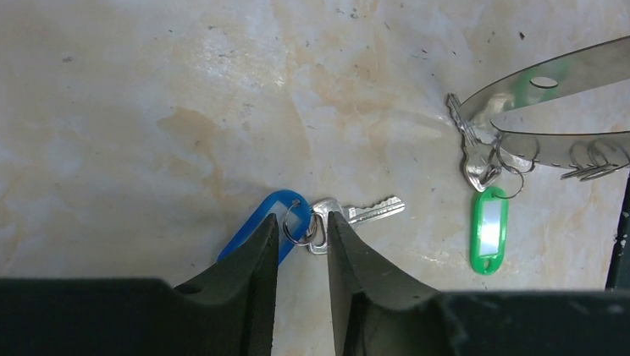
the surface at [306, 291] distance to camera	6.5 in
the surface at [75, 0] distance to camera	4.9 in
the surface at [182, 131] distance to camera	5.5 in
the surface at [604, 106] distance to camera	9.2 in
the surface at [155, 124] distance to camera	5.4 in
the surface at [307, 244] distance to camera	6.4 in
